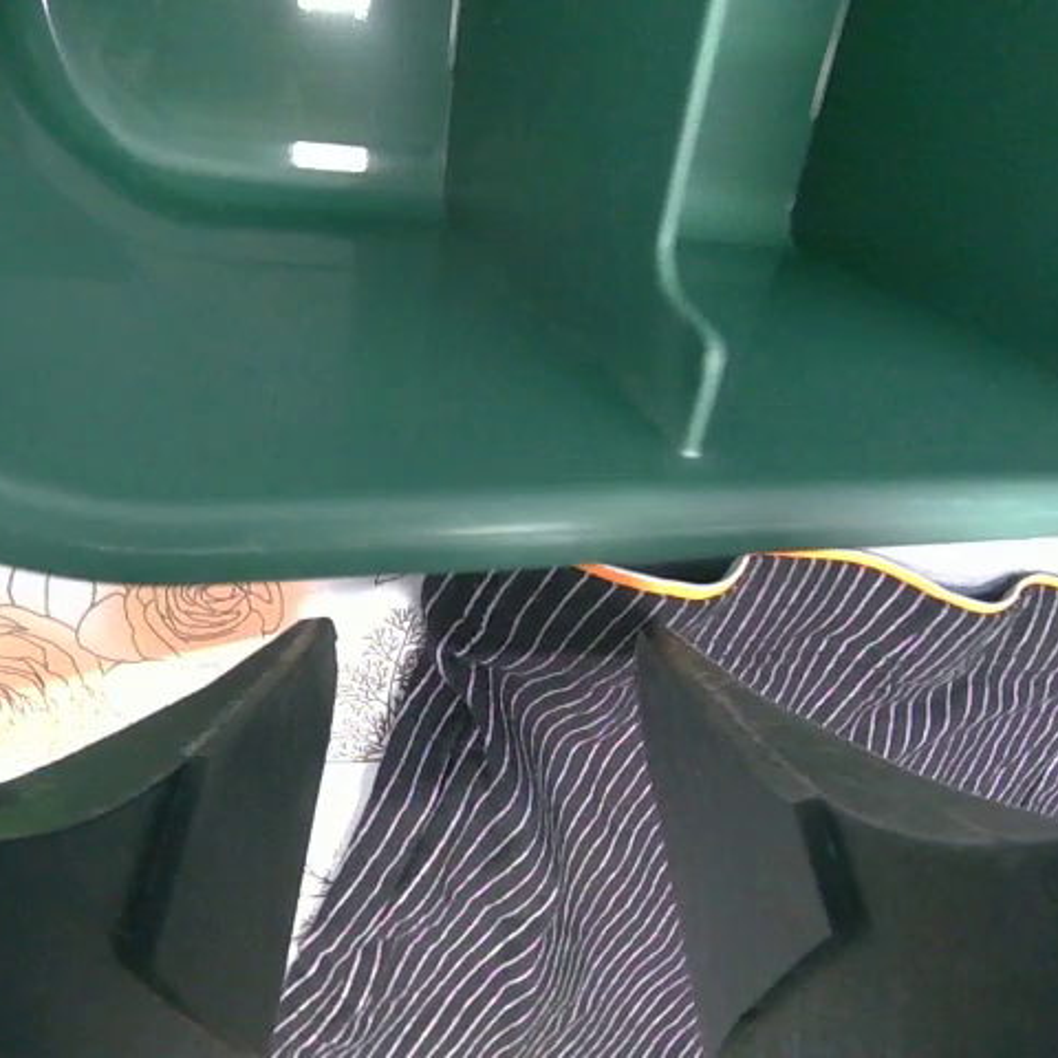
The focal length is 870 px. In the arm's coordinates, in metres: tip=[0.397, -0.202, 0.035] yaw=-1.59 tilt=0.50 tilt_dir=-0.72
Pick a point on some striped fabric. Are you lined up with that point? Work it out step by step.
Striped fabric: pixel (497, 920)
Where the gripper would land: (461, 603)
Error right in the image ≈ 0.010 m
Error up in the image ≈ -0.103 m
Image right, in the arm's axes = (cos(yaw), sin(yaw)) = (cos(-1.59), sin(-1.59)) = (-0.019, -1.000)
Image up, in the arm's axes = (-sin(yaw), cos(yaw)) = (1.000, -0.019)
Move = error right * image right + error up * image up = 0.010 * (-0.019, -1.000) + (-0.103) * (1.000, -0.019) = (-0.103, -0.008) m
New position = tip + move = (0.397, -0.202) + (-0.103, -0.008) = (0.294, -0.210) m
Length of the move = sqrt((-0.103)^2 + (-0.008)^2) = 0.103 m
Lined up (within 0.02 m)? 0.103 >= 0.02, so no
